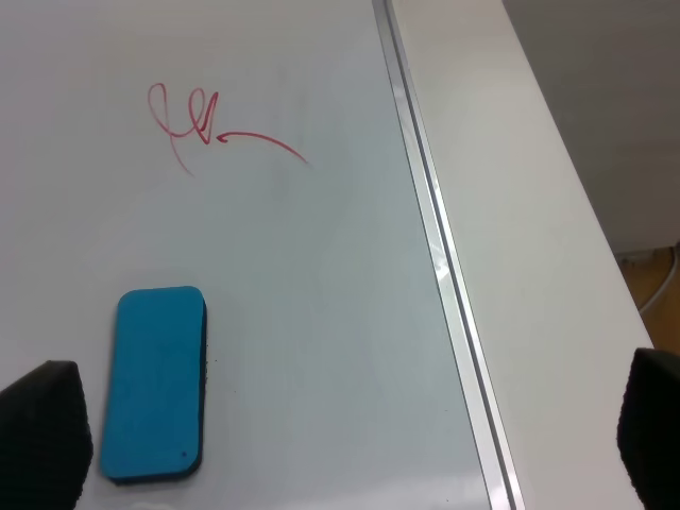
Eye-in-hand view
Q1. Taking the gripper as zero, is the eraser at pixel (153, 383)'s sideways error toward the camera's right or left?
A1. left

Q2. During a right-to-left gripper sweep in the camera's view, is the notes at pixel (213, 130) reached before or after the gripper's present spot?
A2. after

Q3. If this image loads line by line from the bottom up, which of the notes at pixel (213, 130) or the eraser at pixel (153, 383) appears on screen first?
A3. the eraser

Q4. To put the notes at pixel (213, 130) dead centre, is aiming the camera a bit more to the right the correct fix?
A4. no

